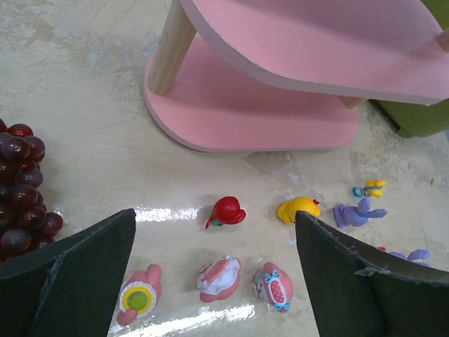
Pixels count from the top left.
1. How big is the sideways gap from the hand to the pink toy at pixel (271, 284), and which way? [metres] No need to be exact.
Right: 0.06 m
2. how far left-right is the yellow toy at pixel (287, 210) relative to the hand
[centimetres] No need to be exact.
Right: 9 cm
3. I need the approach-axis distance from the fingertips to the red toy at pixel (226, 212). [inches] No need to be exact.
4 in
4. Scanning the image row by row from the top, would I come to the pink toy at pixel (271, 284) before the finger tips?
No
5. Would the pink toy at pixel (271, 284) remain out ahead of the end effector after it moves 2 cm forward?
Yes
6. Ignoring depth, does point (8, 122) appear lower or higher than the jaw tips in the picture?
Higher
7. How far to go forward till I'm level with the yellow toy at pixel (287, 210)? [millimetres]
136 mm
